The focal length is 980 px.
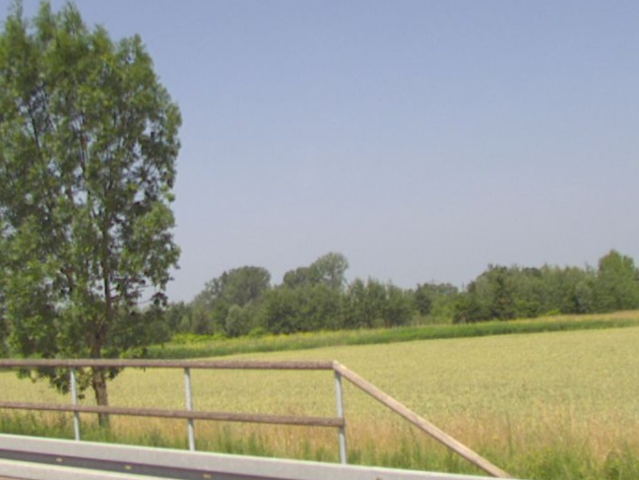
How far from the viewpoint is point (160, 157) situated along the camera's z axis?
15.3m

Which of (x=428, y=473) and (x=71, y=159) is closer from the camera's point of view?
(x=428, y=473)

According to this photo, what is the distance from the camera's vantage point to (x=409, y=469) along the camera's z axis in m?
9.89

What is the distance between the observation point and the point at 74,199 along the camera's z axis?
1368cm

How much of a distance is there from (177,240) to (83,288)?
1.58m

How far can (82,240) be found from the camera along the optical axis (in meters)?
13.4

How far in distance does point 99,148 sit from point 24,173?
4.40 ft

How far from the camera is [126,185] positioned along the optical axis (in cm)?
1406

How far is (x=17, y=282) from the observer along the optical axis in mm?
13065

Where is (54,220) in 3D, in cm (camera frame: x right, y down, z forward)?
(-382, -31, 1389)

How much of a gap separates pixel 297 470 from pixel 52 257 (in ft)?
17.8

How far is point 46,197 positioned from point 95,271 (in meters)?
1.23

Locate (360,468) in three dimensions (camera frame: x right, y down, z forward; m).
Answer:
(0.39, 2.18, 9.71)

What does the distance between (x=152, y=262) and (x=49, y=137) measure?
222 centimetres

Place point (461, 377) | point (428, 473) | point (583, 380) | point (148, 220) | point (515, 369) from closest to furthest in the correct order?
point (428, 473) < point (148, 220) < point (583, 380) < point (461, 377) < point (515, 369)

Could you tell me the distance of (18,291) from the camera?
616 inches

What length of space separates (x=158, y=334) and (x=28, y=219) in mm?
2671

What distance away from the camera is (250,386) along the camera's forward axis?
33.9m

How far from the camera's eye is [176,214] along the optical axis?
13467mm

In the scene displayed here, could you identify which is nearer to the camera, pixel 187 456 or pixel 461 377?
pixel 187 456

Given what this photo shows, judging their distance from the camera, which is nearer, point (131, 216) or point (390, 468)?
point (390, 468)

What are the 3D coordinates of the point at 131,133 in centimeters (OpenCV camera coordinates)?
(-272, -150, 1403)

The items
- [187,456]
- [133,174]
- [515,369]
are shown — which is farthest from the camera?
[515,369]
